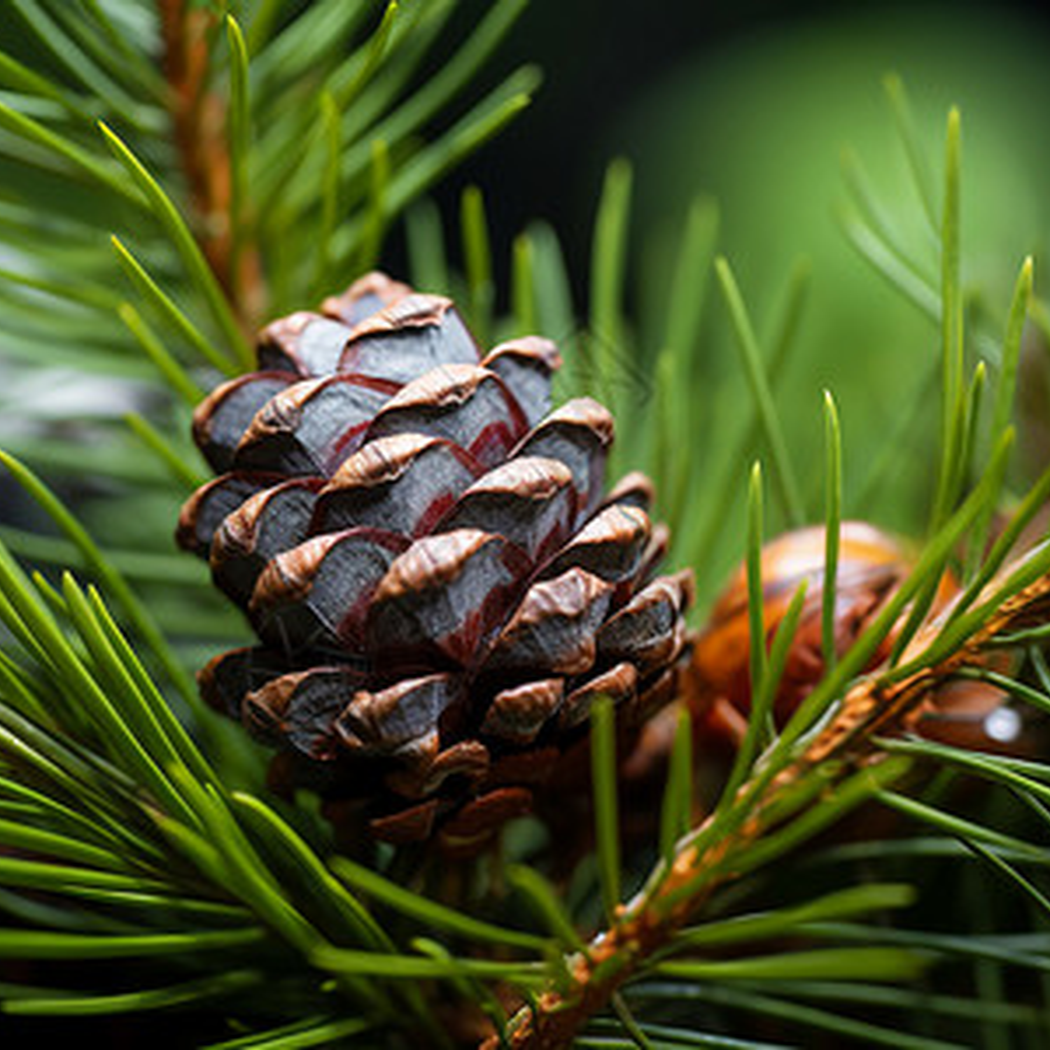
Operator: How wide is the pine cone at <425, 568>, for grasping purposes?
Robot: Around 4.6 cm
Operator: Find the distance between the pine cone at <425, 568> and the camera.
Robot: Around 20.4 cm
